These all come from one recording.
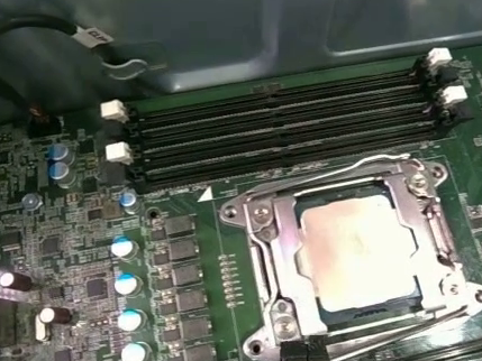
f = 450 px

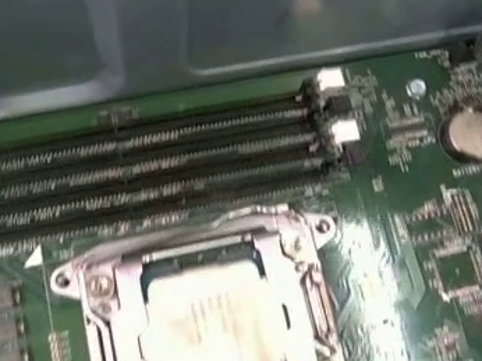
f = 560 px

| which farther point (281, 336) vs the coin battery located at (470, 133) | the coin battery located at (470, 133) |
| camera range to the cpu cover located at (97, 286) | 18.4 centimetres |
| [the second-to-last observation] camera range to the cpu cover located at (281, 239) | 18.0 centimetres |
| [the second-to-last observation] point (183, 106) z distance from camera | 20.6 centimetres |
